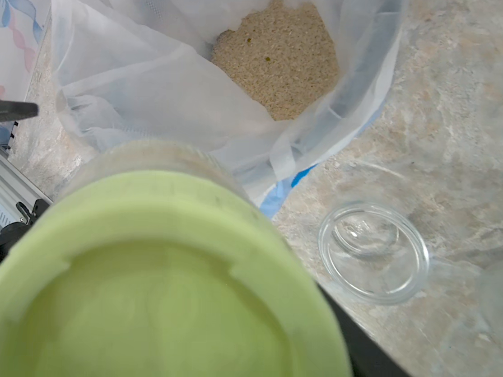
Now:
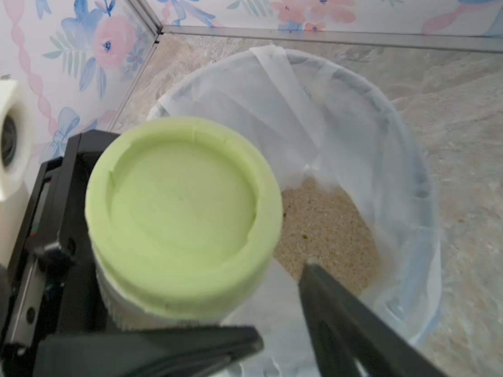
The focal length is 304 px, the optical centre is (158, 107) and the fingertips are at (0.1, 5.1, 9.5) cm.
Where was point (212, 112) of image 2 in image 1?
out of view
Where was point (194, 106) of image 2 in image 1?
out of view
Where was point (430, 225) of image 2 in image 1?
[395, 10]
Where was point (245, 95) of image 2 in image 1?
out of view
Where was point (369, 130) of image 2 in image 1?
out of view
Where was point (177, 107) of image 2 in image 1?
out of view
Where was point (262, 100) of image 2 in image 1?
out of view
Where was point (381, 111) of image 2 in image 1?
out of view
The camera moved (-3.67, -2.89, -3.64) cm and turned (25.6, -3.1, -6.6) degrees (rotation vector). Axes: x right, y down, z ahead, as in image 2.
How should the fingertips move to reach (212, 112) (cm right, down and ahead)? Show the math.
Same point in image 1: out of view, so can't triangulate
Depth by eye ≈ 31.2 cm
Right of the camera = (x - centre x) · depth / focal length = (212 - 158) · 31.2 / 304 = 5.5 cm
Down from the camera = (y - centre y) · depth / focal length = (112 - 107) · 31.2 / 304 = 0.5 cm
From the fingertips = (right, down, depth) - fingertips = (5.5, 0.5, 31.2) - (0.1, 5.1, 9.5) = (5.4, -4.6, 21.7) cm
Between the fingers? no
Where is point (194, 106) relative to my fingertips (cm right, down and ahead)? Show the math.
Same point in image 1: out of view, so can't triangulate
Depth by eye ≈ 31.5 cm
Right of the camera = (x - centre x) · depth / focal length = (194 - 158) · 31.5 / 304 = 3.7 cm
Down from the camera = (y - centre y) · depth / focal length = (106 - 107) · 31.5 / 304 = -0.1 cm
From the fingertips = (right, down, depth) - fingertips = (3.7, -0.1, 31.5) - (0.1, 5.1, 9.5) = (3.6, -5.2, 22.0) cm
Between the fingers? no
